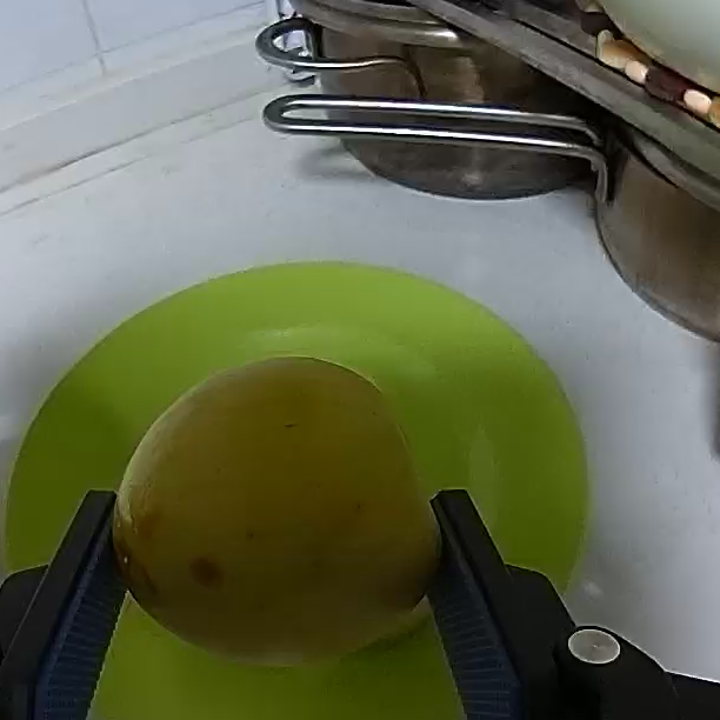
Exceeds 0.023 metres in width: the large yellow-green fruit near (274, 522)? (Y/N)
Y
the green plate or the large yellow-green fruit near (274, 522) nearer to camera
Should be the large yellow-green fruit.
